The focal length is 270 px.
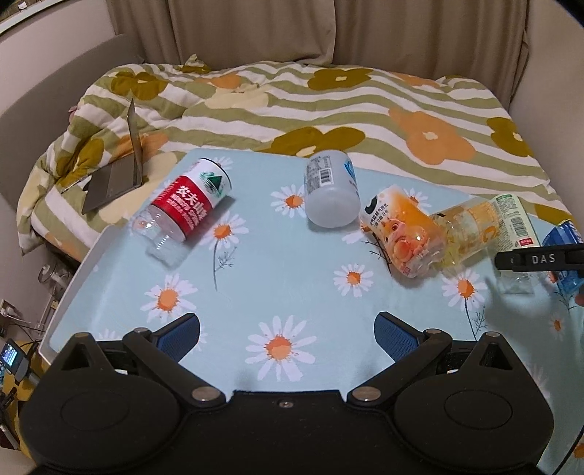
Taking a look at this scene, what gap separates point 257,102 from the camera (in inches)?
34.33

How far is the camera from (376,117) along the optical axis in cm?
69.5

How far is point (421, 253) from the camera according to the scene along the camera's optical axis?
0.734 feet

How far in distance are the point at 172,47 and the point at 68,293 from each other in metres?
1.63

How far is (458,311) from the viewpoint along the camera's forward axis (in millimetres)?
239

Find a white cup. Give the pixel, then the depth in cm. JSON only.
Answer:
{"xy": [330, 189], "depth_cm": 27.0}

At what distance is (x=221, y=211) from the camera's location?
34.3 cm

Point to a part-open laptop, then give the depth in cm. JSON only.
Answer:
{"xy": [117, 171], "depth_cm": 75.9}

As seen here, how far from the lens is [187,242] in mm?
320

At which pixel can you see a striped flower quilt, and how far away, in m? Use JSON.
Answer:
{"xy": [329, 105], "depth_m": 0.822}

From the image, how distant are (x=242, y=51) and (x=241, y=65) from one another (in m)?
0.09

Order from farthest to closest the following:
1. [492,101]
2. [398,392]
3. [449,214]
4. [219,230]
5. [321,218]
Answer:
1. [492,101]
2. [219,230]
3. [321,218]
4. [449,214]
5. [398,392]

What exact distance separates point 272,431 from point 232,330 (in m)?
0.21

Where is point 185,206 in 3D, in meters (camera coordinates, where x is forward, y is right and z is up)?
(0.286, -0.112, 0.052)

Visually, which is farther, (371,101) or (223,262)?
(371,101)

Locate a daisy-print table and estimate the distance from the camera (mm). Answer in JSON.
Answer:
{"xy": [277, 278], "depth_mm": 283}

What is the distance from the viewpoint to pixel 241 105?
0.86m

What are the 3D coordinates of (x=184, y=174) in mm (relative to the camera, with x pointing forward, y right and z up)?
(303, -123, 95)

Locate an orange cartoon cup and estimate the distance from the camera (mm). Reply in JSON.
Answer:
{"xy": [402, 235], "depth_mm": 237}

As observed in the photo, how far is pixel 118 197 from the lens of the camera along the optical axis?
66.1cm

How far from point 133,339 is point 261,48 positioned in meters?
1.52

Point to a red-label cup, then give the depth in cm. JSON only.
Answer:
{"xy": [186, 209], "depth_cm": 28.7}

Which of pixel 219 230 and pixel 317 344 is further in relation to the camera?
pixel 219 230
